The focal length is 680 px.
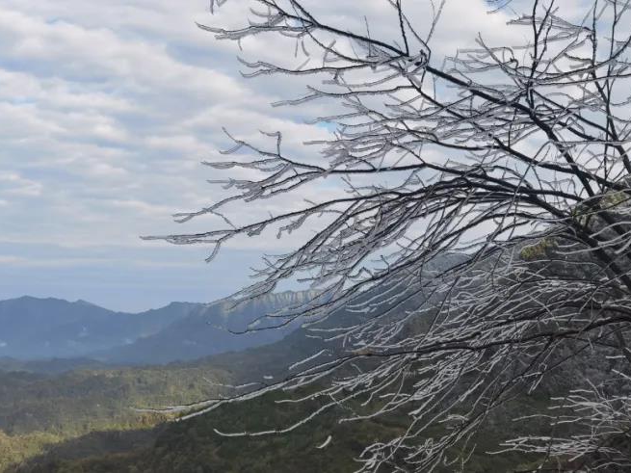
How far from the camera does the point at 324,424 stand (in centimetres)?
3125

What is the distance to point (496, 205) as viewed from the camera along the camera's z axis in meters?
3.61

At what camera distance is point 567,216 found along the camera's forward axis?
11.0ft

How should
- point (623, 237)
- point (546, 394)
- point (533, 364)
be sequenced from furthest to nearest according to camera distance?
point (546, 394) → point (533, 364) → point (623, 237)

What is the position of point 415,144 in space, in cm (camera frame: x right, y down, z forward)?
(50, -46, 341)

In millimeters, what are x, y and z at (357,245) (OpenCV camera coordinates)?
(221, 45, 3542)

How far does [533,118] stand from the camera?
3363 millimetres

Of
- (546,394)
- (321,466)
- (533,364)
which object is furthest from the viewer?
(321,466)

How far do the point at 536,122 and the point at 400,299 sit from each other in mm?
1175

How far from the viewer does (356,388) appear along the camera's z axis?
4.50 m

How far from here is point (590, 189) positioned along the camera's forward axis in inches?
148

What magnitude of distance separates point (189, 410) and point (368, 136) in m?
1.64

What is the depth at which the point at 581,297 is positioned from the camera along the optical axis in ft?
12.3

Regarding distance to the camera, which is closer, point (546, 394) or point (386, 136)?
point (386, 136)

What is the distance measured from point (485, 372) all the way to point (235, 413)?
1427 inches

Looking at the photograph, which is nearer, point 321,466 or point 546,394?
point 546,394

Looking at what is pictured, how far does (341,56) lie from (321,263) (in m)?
1.04

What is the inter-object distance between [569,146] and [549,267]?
135cm

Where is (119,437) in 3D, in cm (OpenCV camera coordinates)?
(-2044, 2106, 7130)

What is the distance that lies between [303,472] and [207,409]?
24.3 meters

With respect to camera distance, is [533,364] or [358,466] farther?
[358,466]

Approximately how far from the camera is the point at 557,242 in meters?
4.57

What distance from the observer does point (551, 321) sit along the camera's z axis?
392 cm
